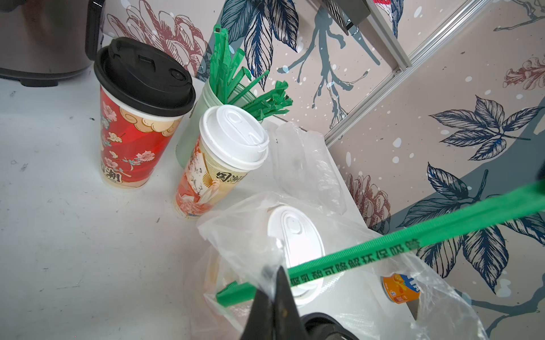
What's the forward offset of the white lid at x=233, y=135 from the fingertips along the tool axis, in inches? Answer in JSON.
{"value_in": 5.5}
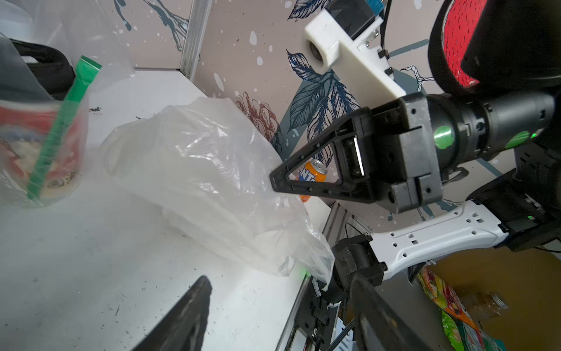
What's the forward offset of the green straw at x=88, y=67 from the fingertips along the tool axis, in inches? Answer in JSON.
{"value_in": 5.8}
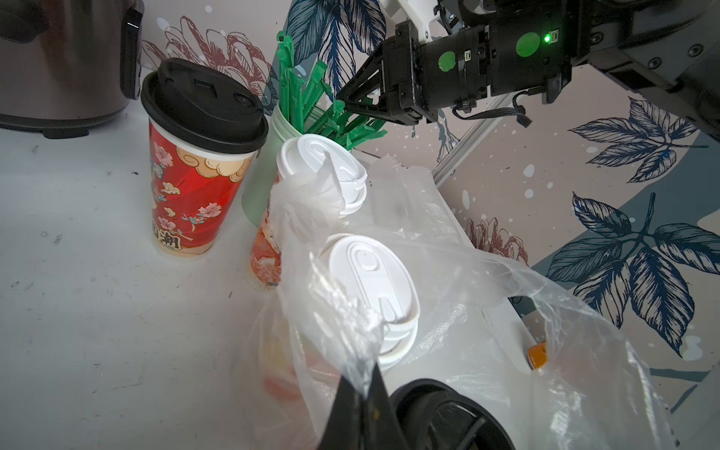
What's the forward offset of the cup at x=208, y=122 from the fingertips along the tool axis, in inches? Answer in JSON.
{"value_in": 4.9}
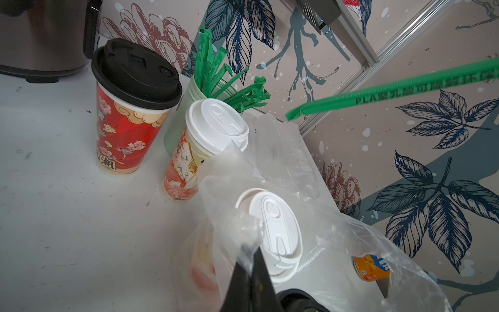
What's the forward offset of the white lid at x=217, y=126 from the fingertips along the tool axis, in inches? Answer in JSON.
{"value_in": 5.4}
